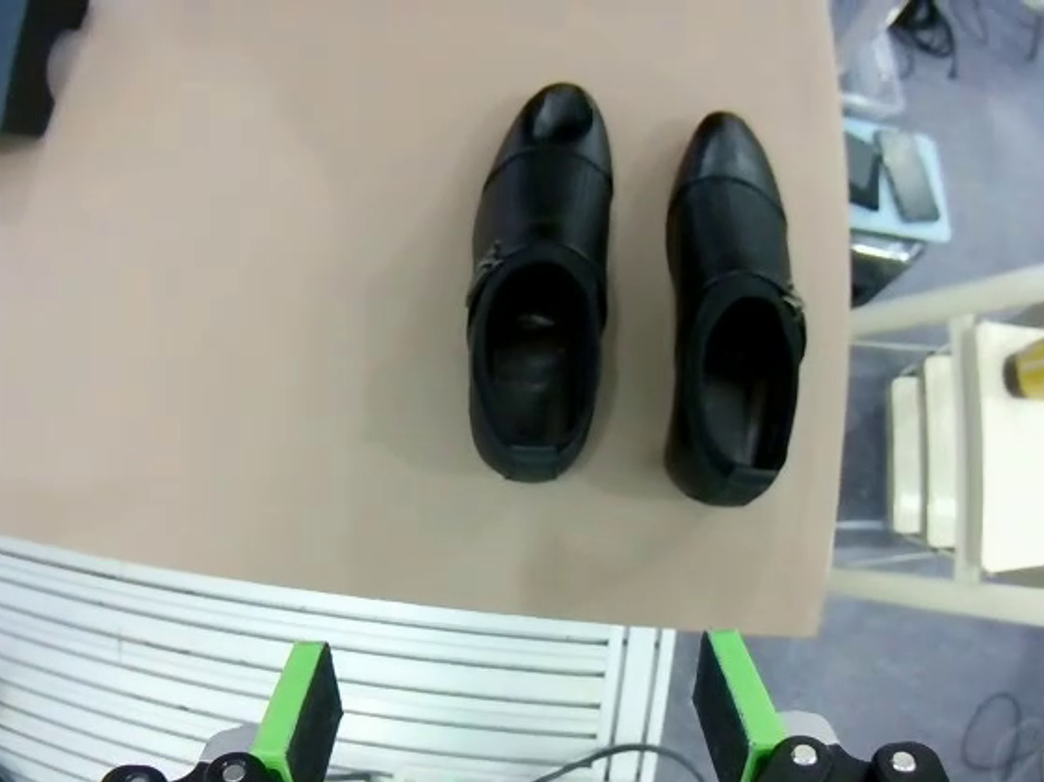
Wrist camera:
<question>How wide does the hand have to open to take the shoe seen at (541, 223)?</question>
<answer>7.4 cm.</answer>
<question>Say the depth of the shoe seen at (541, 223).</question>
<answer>37.1 cm.</answer>
